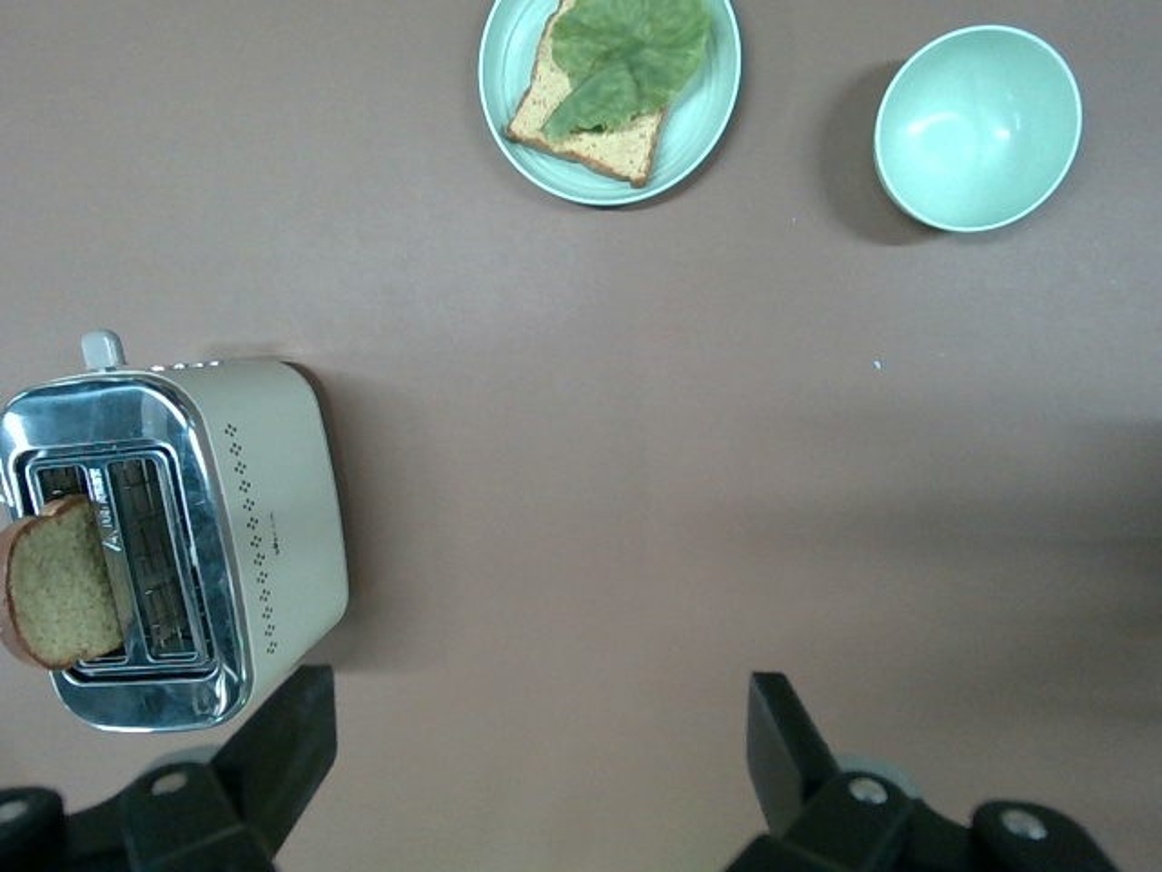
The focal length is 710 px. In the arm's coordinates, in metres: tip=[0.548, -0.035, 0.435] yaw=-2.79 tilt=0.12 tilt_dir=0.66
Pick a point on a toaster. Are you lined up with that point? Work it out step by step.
Toaster: at (200, 462)
Where the gripper would land: (632, 453)
Offset right in the picture: about -0.269 m
Offset up in the picture: about 0.019 m
Picture right, in the arm's axes = (cos(yaw), sin(yaw)) = (cos(-2.79), sin(-2.79)) = (-0.939, -0.344)
Picture up, in the arm's axes = (-sin(yaw), cos(yaw)) = (0.344, -0.939)
Move = offset right * picture right + offset up * picture up = -0.269 * (-0.939, -0.344) + 0.019 * (0.344, -0.939) = (0.259, 0.075) m
Target = tip + move = (0.548, -0.035) + (0.259, 0.075) = (0.807, 0.040) m
Distance to move = sqrt(0.259^2 + 0.075^2) = 0.270 m
Lined up (within 0.02 m)? 0.270 >= 0.02, so no
